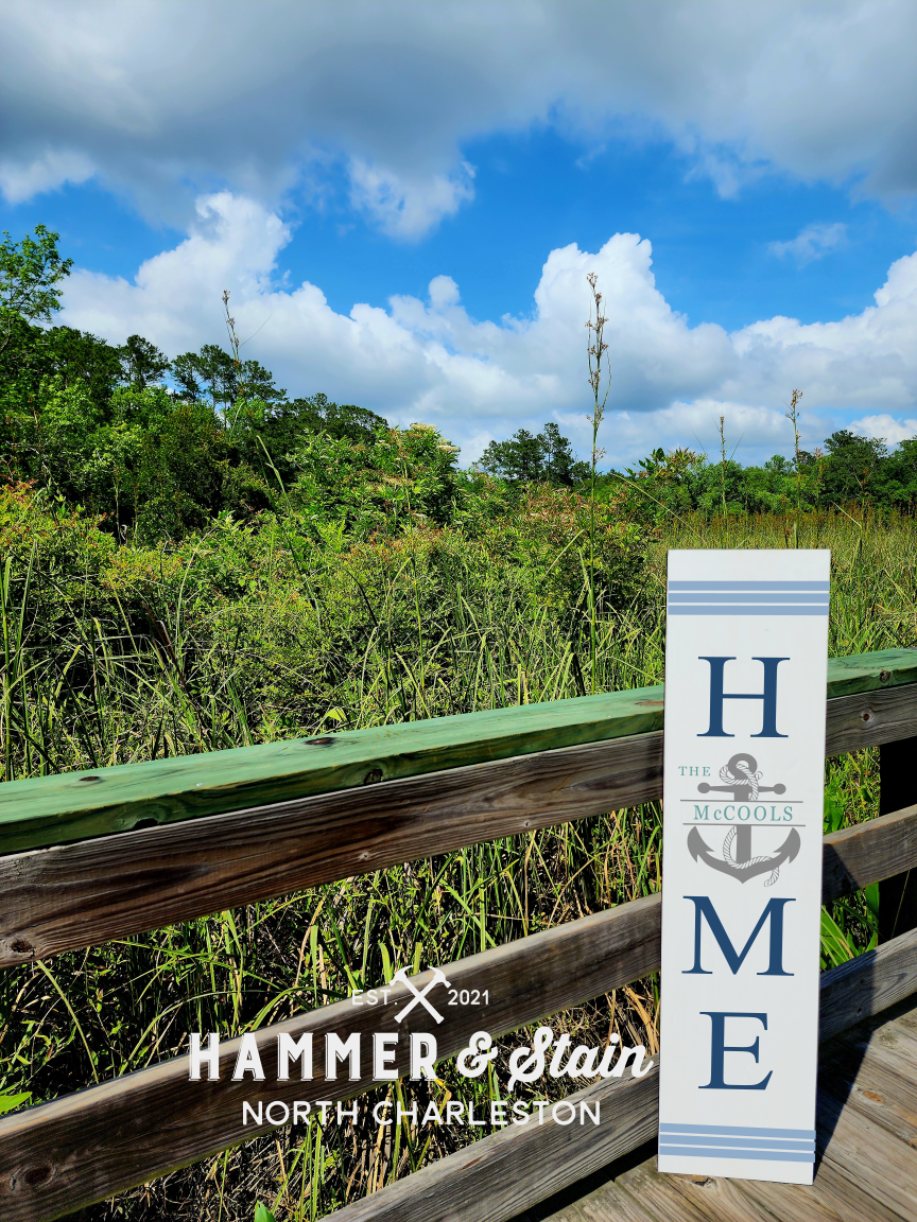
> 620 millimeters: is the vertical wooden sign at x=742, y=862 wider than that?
no
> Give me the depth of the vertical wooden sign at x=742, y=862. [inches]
66.2 inches
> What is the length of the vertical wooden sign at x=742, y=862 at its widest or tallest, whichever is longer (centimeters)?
120.0 centimeters
